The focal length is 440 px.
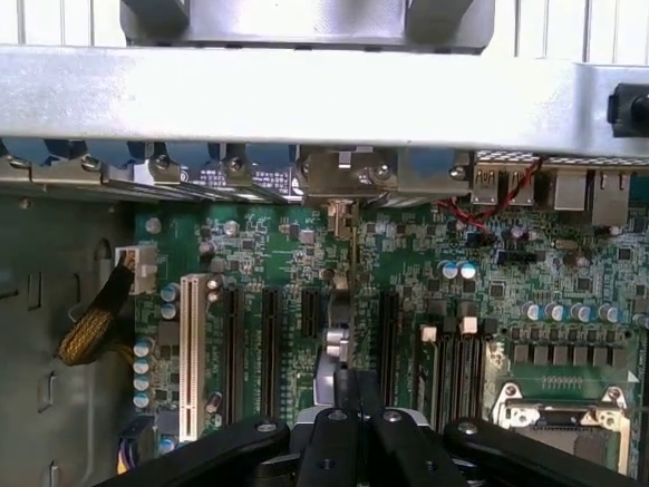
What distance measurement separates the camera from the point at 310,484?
3.01 inches

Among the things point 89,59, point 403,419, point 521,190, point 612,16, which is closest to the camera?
point 89,59

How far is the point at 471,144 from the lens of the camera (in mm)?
79

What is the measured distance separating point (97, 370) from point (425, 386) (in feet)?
0.55

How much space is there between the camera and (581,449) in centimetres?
23.2

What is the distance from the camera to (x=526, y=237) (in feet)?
0.72

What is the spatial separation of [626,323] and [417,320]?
11.1 centimetres

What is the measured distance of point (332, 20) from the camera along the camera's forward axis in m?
0.24

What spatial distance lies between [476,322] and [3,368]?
0.20m

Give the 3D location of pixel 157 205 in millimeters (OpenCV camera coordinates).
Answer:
(-88, -20, 231)

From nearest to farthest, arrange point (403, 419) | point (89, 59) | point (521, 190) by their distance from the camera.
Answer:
point (89, 59) → point (403, 419) → point (521, 190)

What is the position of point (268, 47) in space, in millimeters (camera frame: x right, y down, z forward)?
(-32, -111, 248)

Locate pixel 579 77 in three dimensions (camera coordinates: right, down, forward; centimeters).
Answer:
(4.6, -3.0, 7.9)

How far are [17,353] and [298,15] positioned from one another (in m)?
0.21

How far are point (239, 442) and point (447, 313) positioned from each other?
16.1 centimetres

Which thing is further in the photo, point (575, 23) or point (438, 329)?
point (575, 23)

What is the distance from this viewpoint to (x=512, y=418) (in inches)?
9.06

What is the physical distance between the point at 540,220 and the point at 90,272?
22.6 centimetres

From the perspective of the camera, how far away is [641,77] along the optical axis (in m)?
0.08

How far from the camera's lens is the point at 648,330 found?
9.04 inches

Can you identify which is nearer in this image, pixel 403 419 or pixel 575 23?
pixel 403 419

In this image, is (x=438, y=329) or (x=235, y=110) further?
(x=438, y=329)

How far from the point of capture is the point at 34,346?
0.544 ft
